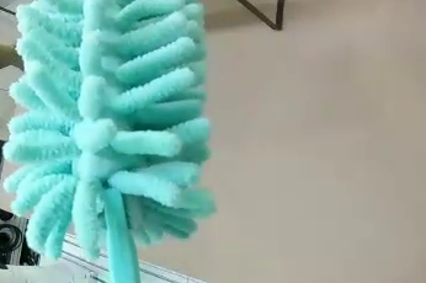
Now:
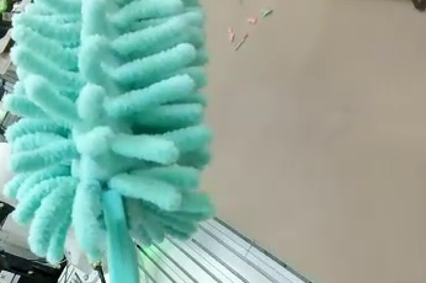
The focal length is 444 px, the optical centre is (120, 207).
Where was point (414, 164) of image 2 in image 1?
[306, 173]
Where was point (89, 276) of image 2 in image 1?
out of view
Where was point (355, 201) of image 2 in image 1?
[265, 219]
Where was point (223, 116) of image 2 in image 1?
hidden
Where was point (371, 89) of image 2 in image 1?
[251, 116]
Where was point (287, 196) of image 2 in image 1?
[206, 230]
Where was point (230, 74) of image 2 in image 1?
hidden
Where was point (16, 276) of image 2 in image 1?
out of view
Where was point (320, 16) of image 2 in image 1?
hidden
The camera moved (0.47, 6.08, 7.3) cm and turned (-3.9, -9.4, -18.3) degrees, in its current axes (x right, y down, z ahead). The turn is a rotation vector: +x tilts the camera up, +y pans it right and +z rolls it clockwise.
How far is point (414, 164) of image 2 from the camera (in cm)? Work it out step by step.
Same point in image 1: (306, 173)
Lens distortion: too large to triangulate
Depth ≈ 41.3 cm
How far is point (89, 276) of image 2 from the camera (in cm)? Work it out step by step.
Same point in image 1: out of view, so can't triangulate
Depth ≈ 106.0 cm
